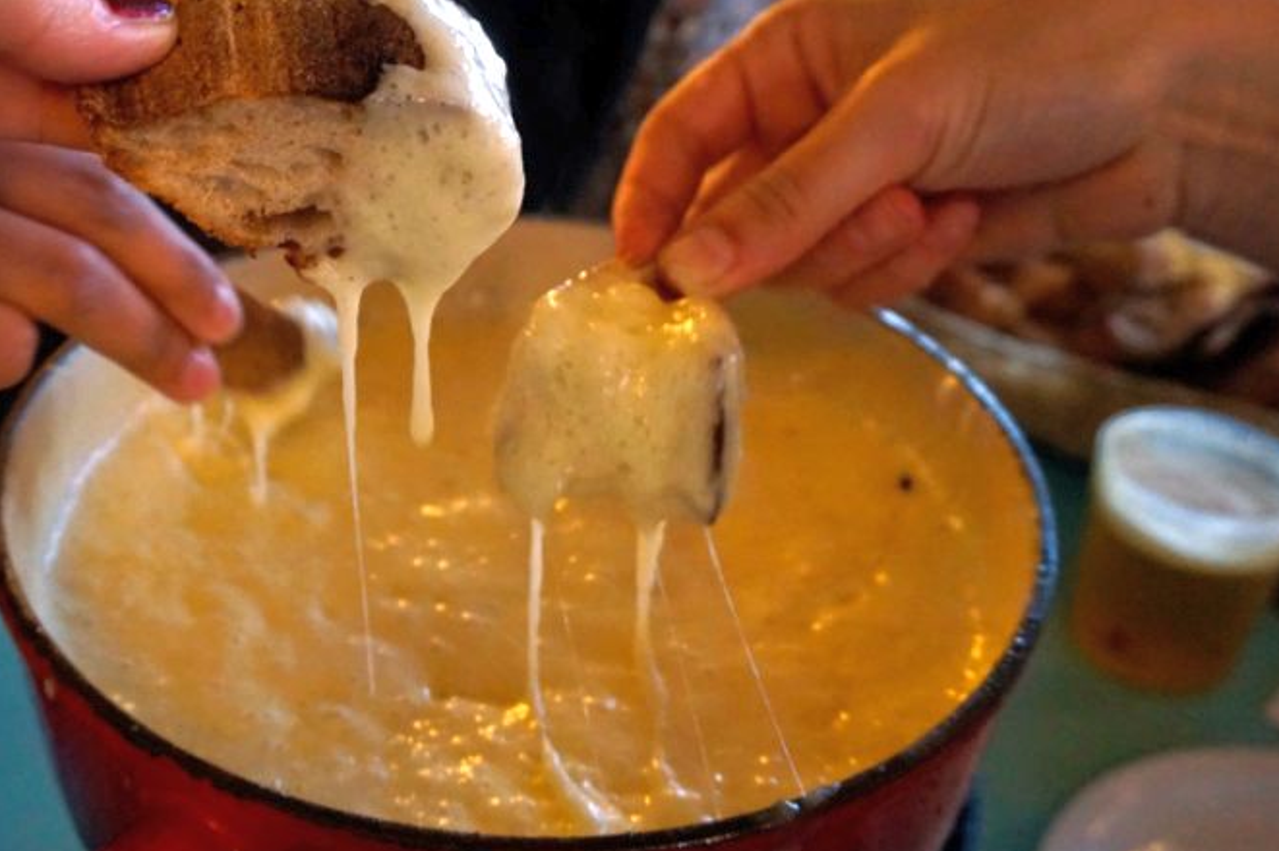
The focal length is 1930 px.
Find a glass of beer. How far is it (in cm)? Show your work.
Pixel: (1185, 542)
Endpoints: (1130, 681), (1235, 420)
Apparent size = sqrt((1235 - 1130)**2 + (681 - 420)**2) = 281 px
Actual size ~ 7.5 cm
Depth = focal length * actual size / apparent size = 1930 * 7.5 / 281 = 51.5 cm
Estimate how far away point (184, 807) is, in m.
0.337
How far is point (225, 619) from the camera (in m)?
0.432
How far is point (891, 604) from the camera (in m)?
0.441
